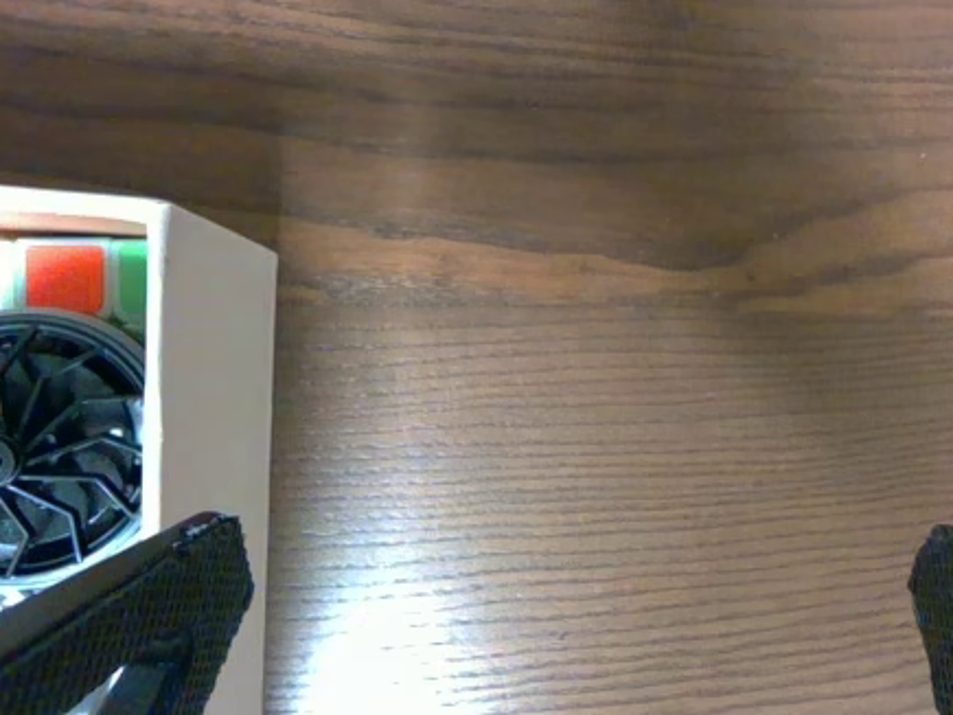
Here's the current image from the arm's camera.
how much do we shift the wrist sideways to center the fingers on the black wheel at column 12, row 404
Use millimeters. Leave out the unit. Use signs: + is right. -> -103
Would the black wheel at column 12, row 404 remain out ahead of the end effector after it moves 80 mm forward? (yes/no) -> no
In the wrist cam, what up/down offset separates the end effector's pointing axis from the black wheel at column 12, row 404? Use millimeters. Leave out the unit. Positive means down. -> -3
